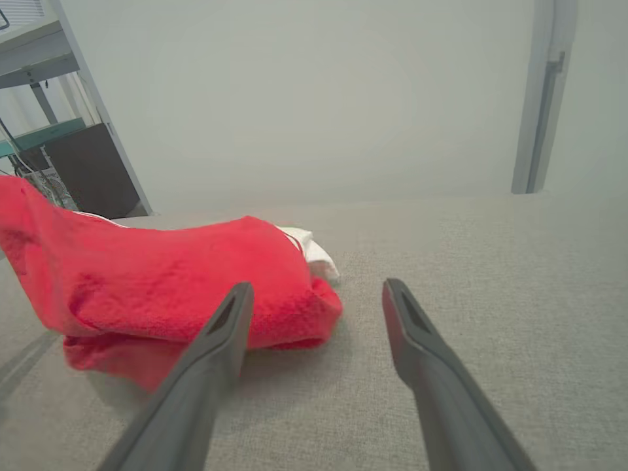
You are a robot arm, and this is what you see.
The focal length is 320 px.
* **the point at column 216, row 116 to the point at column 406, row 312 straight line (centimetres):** 80.4
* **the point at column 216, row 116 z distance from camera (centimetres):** 78.7
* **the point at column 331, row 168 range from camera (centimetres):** 77.8
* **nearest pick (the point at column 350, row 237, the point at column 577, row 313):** point at column 577, row 313
